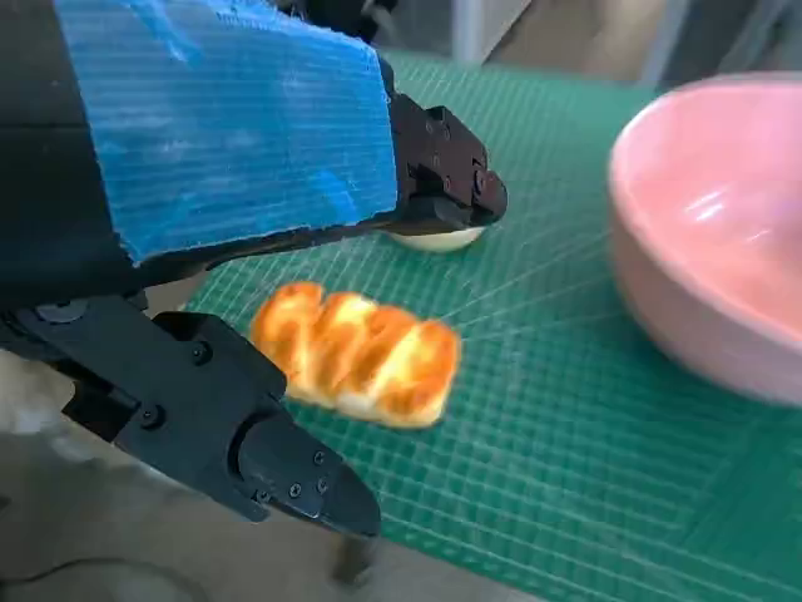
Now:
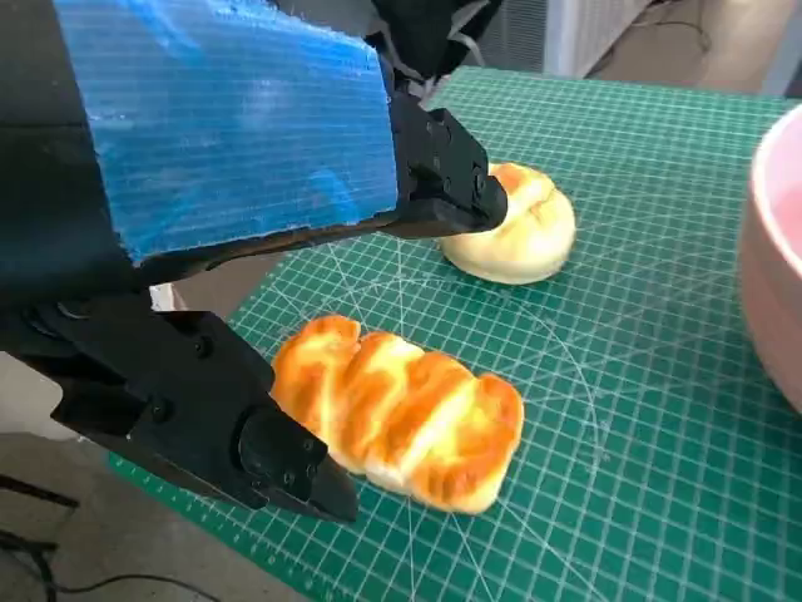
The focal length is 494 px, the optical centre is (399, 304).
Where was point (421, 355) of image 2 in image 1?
[376, 309]
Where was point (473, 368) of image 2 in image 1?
[417, 315]
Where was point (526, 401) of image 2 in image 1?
[460, 339]
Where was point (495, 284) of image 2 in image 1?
[428, 251]
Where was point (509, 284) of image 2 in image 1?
[440, 250]
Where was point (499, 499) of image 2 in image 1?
[442, 413]
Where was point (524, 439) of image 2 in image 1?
[459, 367]
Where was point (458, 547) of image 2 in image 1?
[413, 452]
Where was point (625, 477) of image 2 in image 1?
[532, 389]
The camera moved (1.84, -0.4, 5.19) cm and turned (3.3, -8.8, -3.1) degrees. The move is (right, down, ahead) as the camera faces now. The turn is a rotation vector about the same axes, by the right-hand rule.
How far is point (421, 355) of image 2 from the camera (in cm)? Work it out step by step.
In image 1: (376, 309)
Lens distortion: small
Corrected for the turn = (376, 309) rotated by (-3.3, 8.8, 3.1) degrees = (451, 338)
Shift in x = 451 - 421 = 30 px
Pixels from centre = 451 - 399 = 52 px
Depth = (focal length * move right - pixels from centre * move ahead) / shift = (494 * 1.84 - 52 * 5.19) / 30 = (908.96 - 269.88) / 30 = 639.08 / 30 = 21.3 cm
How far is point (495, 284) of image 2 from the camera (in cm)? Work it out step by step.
In image 1: (428, 251)
Lens distortion: small
Corrected for the turn = (428, 251) rotated by (-3.3, 8.8, 3.1) degrees = (507, 283)
Shift in x = 507 - 495 = 12 px
Pixels from centre = 507 - 399 = 108 px
Depth = (focal length * move right - pixels from centre * move ahead) / shift = (494 * 1.84 - 108 * 5.19) / 12 = (908.96 - 560.52) / 12 = 348.44 / 12 = 29.0 cm
